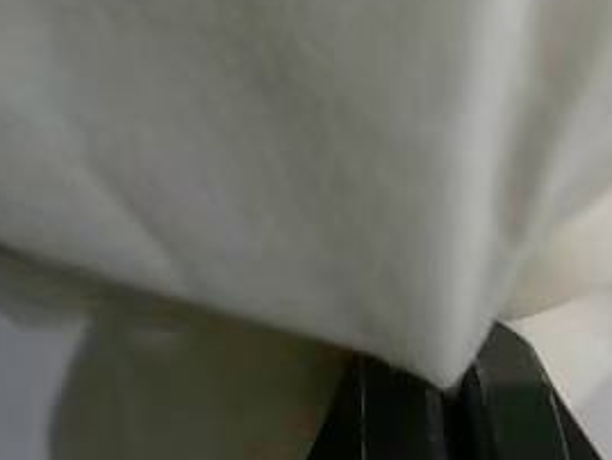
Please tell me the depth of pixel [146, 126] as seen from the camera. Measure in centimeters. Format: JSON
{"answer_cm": 7.1}
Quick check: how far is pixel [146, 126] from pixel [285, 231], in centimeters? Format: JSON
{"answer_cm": 1.3}
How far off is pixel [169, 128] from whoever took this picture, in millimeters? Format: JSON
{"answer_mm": 71}
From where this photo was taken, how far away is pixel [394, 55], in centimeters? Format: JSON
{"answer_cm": 6.7}
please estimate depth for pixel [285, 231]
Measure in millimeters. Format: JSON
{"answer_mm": 72}
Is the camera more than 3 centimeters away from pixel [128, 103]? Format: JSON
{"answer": true}
